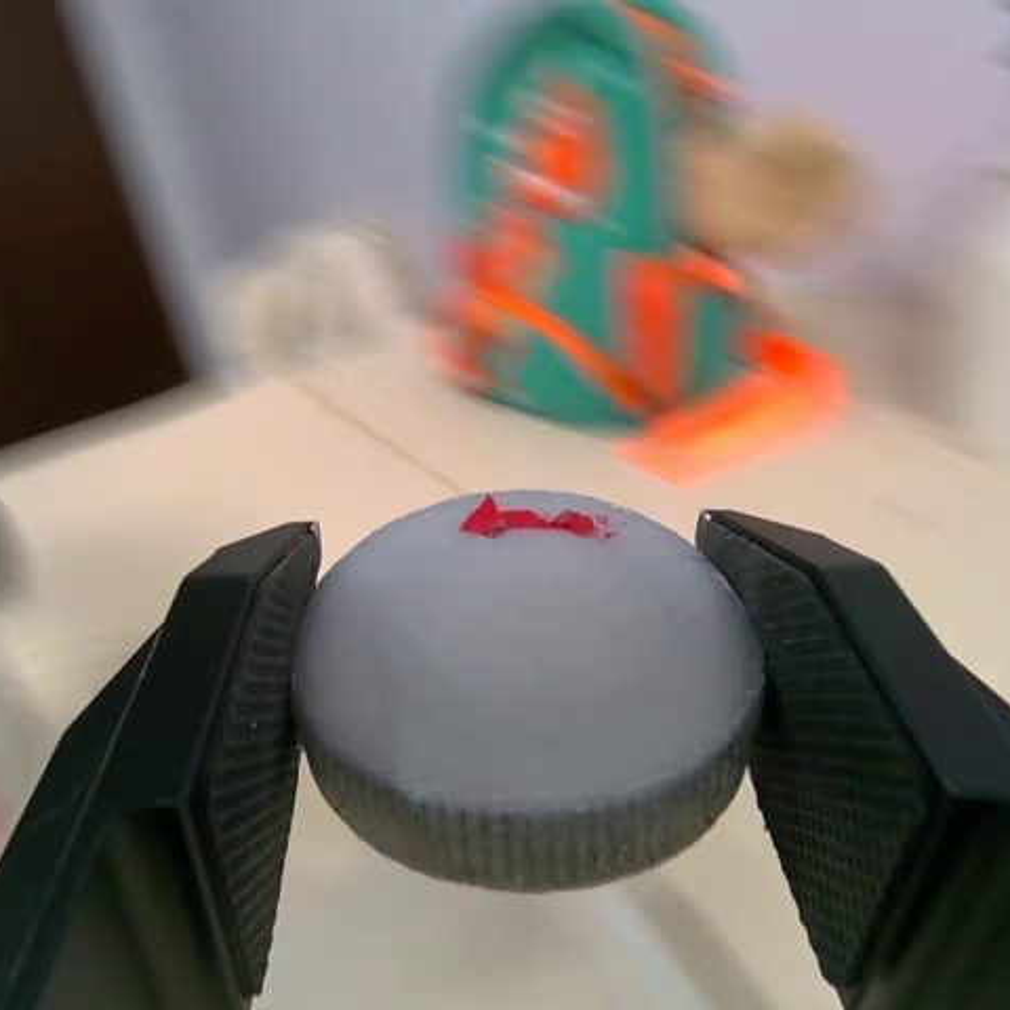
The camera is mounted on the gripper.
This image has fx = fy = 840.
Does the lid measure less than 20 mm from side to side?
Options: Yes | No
No

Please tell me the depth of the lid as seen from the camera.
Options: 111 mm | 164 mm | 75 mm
75 mm

